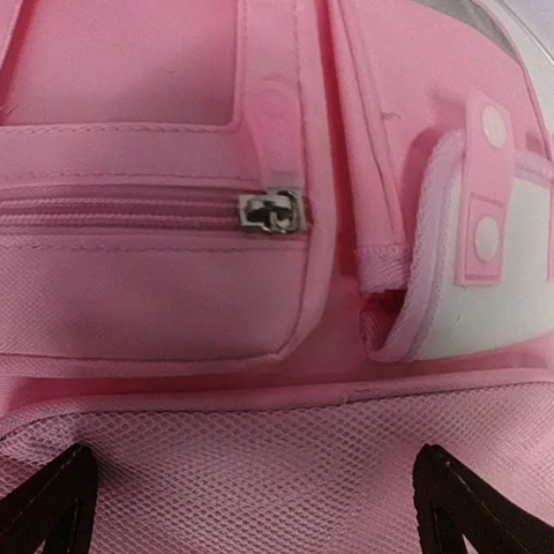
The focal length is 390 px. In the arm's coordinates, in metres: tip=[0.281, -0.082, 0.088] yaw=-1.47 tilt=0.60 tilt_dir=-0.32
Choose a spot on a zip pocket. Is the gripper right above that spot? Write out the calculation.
Zip pocket: at (163, 276)
Spot straight below the gripper: (261, 468)
Error right in the image ≈ -0.024 m
Error up in the image ≈ 0.052 m
Image right, in the arm's axes = (cos(yaw), sin(yaw)) = (cos(-1.47), sin(-1.47)) = (0.101, -0.995)
Image up, in the arm's axes = (-sin(yaw), cos(yaw)) = (0.995, 0.101)
Move = error right × image right + error up × image up = -0.024 × (0.101, -0.995) + 0.052 × (0.995, 0.101) = (0.049, 0.029) m
Target = tip + move = (0.281, -0.082) + (0.049, 0.029) = (0.330, -0.053) m
Length of the move = √(0.049² + 0.029²) = 0.057 m
Lined up (within 0.02 m)? 0.057 ≥ 0.02, so no
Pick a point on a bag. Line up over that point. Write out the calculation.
Bag: at (248, 248)
Spot straight below the gripper: (261, 468)
Error right in the image ≈ 0.001 m
Error up in the image ≈ 0.060 m
Image right, in the arm's axes = (cos(yaw), sin(yaw)) = (cos(-1.47), sin(-1.47)) = (0.101, -0.995)
Image up, in the arm's axes = (-sin(yaw), cos(yaw)) = (0.995, 0.101)
Move = error right × image right + error up × image up = 0.001 × (0.101, -0.995) + 0.060 × (0.995, 0.101) = (0.060, 0.005) m
Target = tip + move = (0.281, -0.082) + (0.060, 0.005) = (0.341, -0.077) m
Length of the move = √(0.060² + 0.005²) = 0.060 m
Already lined up (within 0.02 m)? 0.060 ≥ 0.02, so no
